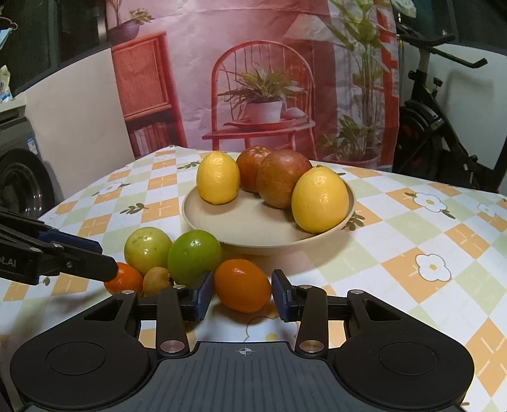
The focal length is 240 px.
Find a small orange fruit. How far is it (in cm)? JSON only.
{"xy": [241, 286], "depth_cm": 13.7}
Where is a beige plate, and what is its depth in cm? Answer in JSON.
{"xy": [245, 223], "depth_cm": 26.3}
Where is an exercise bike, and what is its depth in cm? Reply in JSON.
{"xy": [421, 156], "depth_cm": 94.2}
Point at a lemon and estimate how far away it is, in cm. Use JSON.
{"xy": [319, 203], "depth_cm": 20.4}
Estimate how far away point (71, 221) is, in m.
0.334
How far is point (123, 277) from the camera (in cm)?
17.1
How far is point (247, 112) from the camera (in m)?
0.839
